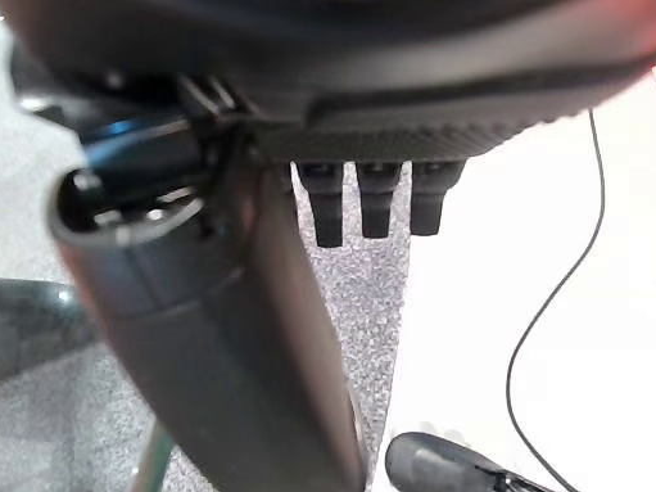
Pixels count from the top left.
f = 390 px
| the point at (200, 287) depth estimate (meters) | 0.052 |
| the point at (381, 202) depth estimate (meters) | 0.134 |
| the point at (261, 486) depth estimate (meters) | 0.070 |
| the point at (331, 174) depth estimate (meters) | 0.112 |
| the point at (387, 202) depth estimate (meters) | 0.135 |
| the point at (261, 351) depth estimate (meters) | 0.058 |
